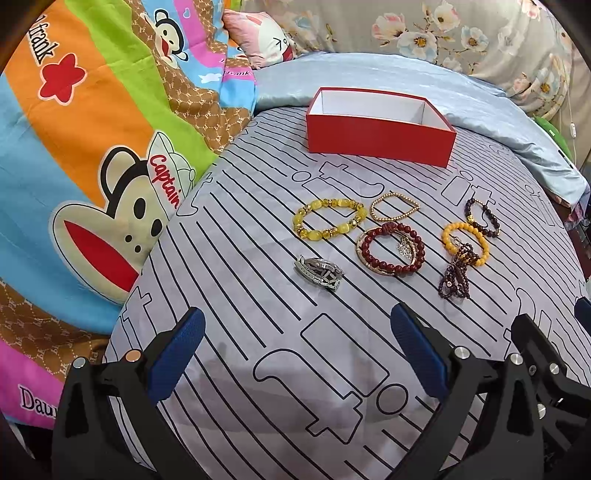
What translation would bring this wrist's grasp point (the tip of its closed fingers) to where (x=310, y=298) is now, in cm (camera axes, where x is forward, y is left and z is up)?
(6.3, -1.3, -1.6)

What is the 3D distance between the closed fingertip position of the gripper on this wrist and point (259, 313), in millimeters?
71

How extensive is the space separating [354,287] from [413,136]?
234mm

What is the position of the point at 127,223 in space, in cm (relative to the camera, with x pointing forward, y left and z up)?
(20.9, 19.4, 1.8)

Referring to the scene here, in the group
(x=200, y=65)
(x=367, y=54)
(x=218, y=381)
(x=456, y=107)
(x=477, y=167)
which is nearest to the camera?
(x=218, y=381)

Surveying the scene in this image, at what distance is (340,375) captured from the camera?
5.81 inches

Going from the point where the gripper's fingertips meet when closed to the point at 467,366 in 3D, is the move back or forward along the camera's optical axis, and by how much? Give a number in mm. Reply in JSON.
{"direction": "back", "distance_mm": 77}

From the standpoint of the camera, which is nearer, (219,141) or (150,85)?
(150,85)

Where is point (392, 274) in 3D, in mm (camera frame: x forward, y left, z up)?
(198, -91, -33)

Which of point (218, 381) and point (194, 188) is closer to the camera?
point (218, 381)

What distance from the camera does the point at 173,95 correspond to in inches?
12.79

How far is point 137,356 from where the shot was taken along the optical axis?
0.200 ft

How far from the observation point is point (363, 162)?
307 mm

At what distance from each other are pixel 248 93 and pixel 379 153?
14.66 inches

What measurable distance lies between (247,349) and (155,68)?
1.470 ft

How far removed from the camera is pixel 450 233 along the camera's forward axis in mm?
218

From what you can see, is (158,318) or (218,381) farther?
(158,318)

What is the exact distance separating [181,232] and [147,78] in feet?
0.919

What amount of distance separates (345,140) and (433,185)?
14.3 cm

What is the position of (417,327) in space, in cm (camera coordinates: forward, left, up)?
(8.3, -5.3, -3.8)

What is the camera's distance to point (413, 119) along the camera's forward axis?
393mm

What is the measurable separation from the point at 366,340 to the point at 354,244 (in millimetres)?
98

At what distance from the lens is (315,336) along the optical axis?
0.562 ft

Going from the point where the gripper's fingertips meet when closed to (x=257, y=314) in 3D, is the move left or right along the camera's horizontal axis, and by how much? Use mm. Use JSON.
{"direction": "left", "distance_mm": 33}

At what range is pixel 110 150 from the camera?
18.0cm

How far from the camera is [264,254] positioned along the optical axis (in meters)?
0.227

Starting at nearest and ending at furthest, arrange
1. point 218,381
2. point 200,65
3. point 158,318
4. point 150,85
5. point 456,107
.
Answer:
point 218,381 → point 158,318 → point 150,85 → point 456,107 → point 200,65
